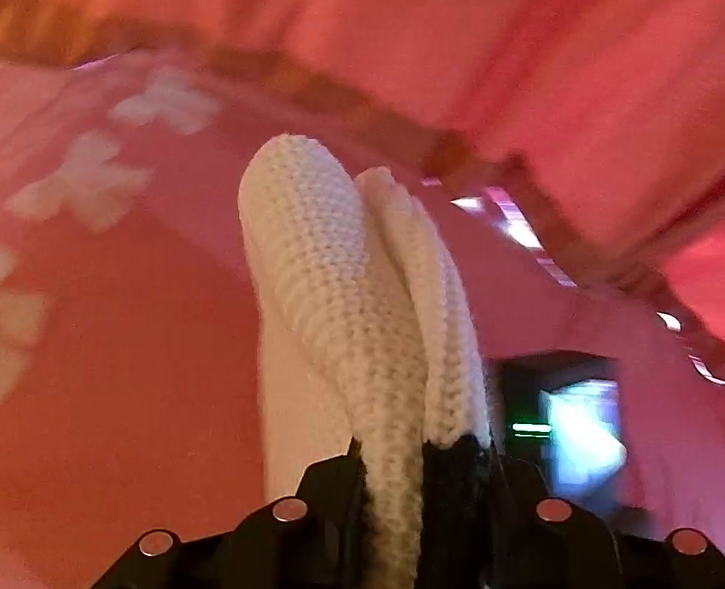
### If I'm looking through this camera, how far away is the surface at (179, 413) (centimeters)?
25.6cm, roughly.

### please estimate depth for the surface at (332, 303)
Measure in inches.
The depth is 4.1in.

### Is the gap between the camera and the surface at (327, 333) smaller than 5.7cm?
no

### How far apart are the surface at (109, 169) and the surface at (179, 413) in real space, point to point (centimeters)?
Around 22.0cm.

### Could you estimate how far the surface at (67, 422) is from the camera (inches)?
The surface at (67, 422) sits about 8.5in away.

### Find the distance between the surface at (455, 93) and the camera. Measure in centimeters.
It's 44.7cm away.

